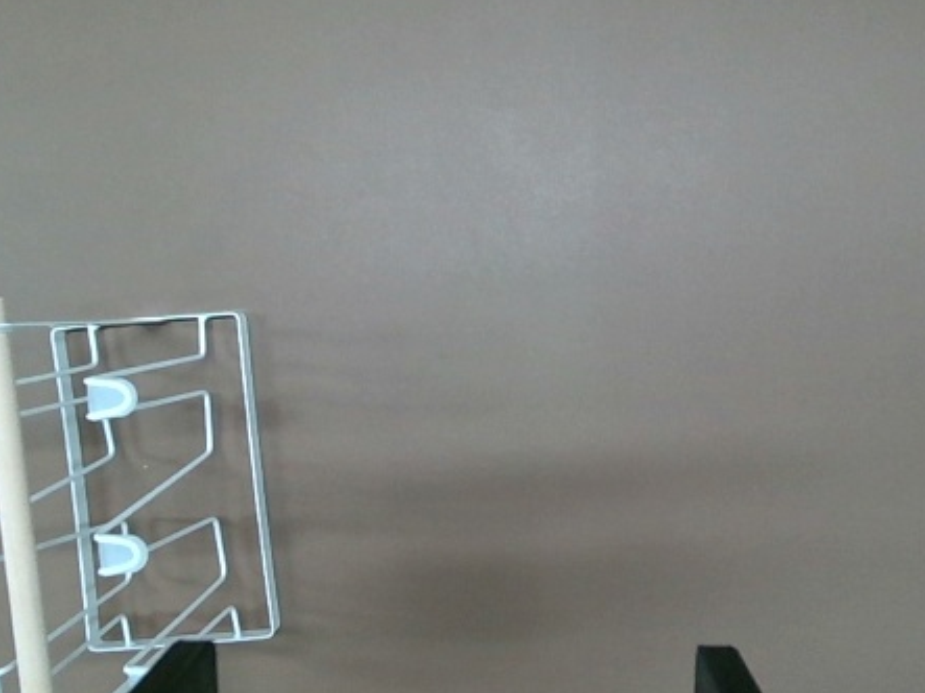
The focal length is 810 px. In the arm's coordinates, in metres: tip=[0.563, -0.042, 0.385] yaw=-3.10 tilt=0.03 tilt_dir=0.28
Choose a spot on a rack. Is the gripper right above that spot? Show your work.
Rack: pixel (251, 468)
Spot straight below the gripper: (516, 388)
Offset right in the image: about -0.184 m
Offset up in the image: about -0.052 m
Image right, in the arm's axes = (cos(yaw), sin(yaw)) = (cos(-3.10), sin(-3.10)) = (-0.999, -0.042)
Image up, in the arm's axes = (-sin(yaw), cos(yaw)) = (0.042, -0.999)
Move = offset right * image right + offset up * image up = -0.184 * (-0.999, -0.042) + (-0.052) * (0.042, -0.999) = (0.182, 0.060) m
Target = tip + move = (0.563, -0.042) + (0.182, 0.060) = (0.745, 0.018) m
Length of the move = sqrt(0.182^2 + 0.060^2) = 0.192 m
Lined up (within 0.02 m)? 0.192 >= 0.02, so no
